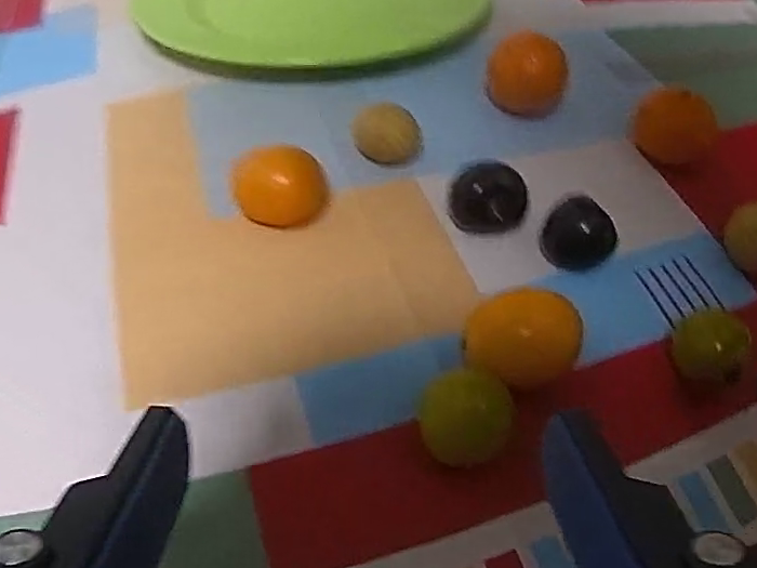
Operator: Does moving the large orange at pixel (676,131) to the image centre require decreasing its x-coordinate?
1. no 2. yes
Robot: 2.
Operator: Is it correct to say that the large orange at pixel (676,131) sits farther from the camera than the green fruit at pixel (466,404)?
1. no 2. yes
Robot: 2.
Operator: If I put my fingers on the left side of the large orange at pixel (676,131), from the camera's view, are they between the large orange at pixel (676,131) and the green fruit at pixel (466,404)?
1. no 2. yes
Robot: 2.
